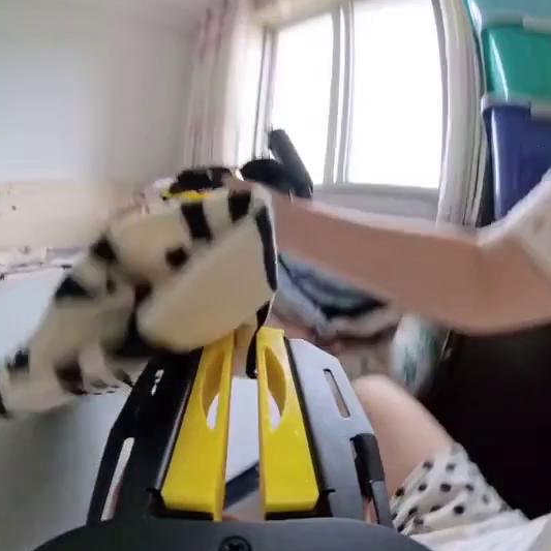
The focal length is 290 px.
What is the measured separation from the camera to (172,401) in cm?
7.9

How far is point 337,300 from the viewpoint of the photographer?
85.6 centimetres

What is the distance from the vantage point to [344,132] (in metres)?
2.04

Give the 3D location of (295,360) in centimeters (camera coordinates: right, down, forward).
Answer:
(0.7, 3.0, 10.1)

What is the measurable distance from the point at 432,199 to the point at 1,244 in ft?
10.34

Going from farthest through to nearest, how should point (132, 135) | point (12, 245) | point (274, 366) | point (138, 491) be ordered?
point (132, 135) > point (12, 245) > point (274, 366) > point (138, 491)

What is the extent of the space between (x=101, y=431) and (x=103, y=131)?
2909mm

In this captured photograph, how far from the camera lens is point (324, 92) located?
214.1cm

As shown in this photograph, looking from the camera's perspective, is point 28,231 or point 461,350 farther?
point 28,231

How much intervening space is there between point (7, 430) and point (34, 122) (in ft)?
9.27

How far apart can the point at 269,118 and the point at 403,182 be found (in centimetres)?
142.1

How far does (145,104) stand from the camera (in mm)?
2572

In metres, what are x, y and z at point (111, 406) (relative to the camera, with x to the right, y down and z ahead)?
(-0.298, 0.232, 0.436)

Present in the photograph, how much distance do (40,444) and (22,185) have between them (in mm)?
2602

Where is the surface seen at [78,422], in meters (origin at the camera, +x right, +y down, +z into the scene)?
(-0.334, 0.240, 0.375)

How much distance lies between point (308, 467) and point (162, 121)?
3.39 m

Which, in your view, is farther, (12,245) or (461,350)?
(12,245)

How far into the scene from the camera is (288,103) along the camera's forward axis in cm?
239.6

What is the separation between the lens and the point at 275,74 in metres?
2.45

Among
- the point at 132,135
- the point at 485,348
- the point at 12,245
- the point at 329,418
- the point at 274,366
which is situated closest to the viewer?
the point at 329,418

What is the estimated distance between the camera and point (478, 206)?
1.09m

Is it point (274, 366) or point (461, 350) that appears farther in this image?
point (461, 350)

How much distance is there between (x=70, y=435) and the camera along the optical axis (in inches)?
13.49
